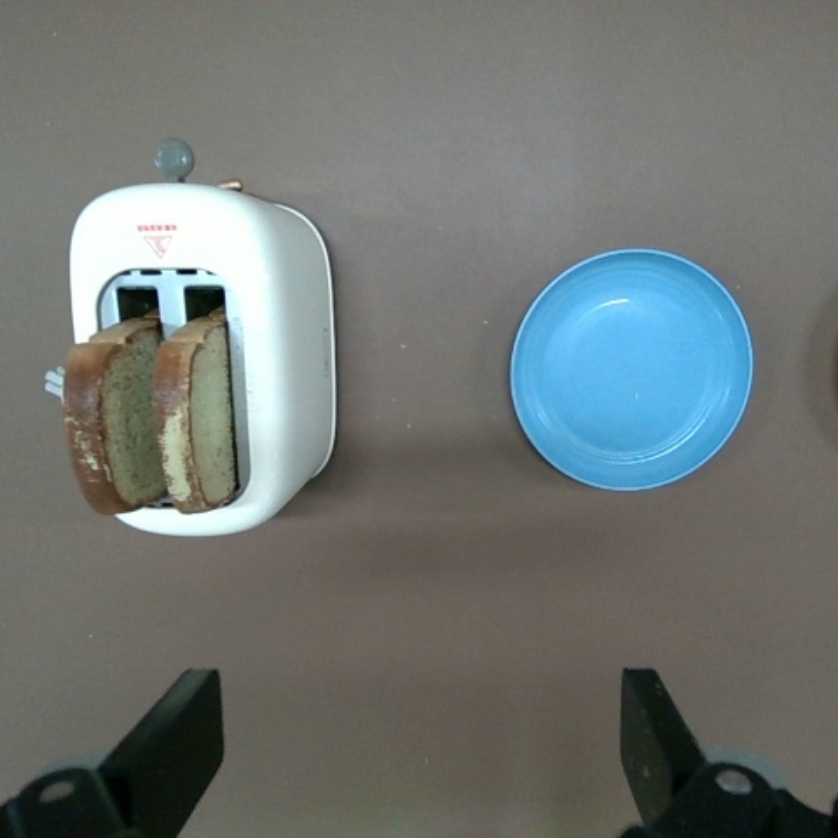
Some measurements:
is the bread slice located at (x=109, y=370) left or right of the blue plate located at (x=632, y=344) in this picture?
left
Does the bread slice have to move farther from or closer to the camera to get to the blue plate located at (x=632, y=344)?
farther
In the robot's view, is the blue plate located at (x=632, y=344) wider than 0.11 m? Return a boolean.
True
